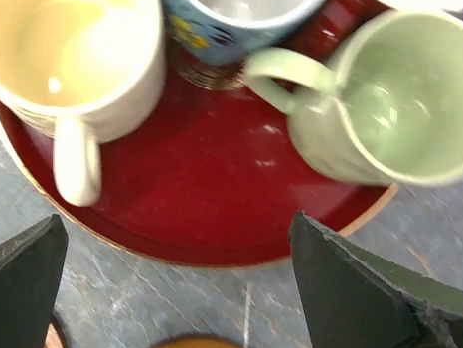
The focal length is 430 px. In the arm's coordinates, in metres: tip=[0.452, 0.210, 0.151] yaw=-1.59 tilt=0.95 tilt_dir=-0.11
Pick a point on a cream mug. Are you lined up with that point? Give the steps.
Cream mug: at (62, 15)
Spot straight below the gripper: (153, 213)
Error right in the picture ~ -0.052 m
Error up in the picture ~ 0.106 m
Picture right, in the arm's axes = (cos(yaw), sin(yaw)) = (cos(-1.59), sin(-1.59)) = (-0.019, -1.000)
Picture up, in the arm's axes = (-sin(yaw), cos(yaw)) = (1.000, -0.019)
Move = error right * picture right + error up * picture up = -0.052 * (-0.019, -1.000) + 0.106 * (1.000, -0.019) = (0.107, 0.050) m
Target = tip + move = (0.452, 0.210) + (0.107, 0.050) = (0.559, 0.260) m
Distance to move = sqrt(0.107**2 + 0.050**2) = 0.118 m
Lined up (within 0.02 m)? 0.118 >= 0.02, so no
